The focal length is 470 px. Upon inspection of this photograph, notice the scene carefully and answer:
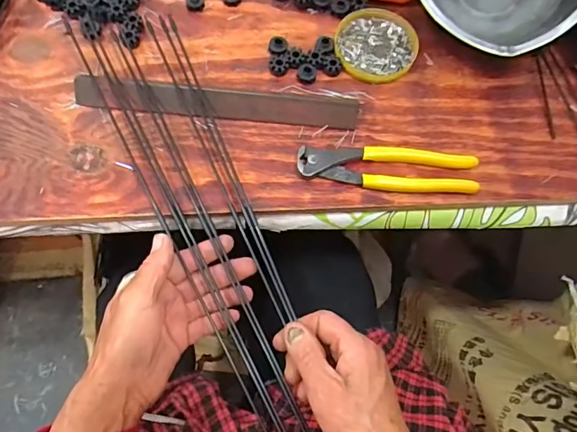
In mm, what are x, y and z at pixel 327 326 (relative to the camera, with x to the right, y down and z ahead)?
(31, 87, 366)

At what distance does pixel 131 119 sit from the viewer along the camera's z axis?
43.5cm

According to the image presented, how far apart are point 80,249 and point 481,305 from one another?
97.6 cm

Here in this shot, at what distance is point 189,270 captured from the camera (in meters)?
0.395

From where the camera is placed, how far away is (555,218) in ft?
1.514

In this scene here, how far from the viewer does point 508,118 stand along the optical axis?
469 mm

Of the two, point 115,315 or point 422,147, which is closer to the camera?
point 115,315

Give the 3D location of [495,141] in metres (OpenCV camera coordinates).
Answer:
(0.203, -0.073, 0.459)

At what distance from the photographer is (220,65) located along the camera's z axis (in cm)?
47.4

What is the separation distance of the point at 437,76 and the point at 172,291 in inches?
13.23

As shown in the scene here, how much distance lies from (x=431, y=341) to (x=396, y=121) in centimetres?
61.4

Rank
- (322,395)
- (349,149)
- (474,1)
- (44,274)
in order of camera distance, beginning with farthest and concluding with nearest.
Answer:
1. (44,274)
2. (474,1)
3. (349,149)
4. (322,395)

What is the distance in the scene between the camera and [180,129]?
1.469ft

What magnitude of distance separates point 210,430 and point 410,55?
0.429 meters

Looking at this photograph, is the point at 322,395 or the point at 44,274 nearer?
the point at 322,395

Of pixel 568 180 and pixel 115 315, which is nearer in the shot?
pixel 115 315

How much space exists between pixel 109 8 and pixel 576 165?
0.492 meters

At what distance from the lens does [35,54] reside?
1.532 ft

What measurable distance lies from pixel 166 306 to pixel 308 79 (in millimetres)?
256

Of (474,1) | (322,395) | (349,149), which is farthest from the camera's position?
(474,1)

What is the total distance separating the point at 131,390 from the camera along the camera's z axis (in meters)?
0.332

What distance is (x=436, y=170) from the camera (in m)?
0.446

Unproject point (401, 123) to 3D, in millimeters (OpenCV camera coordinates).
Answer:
(112, -91, 461)
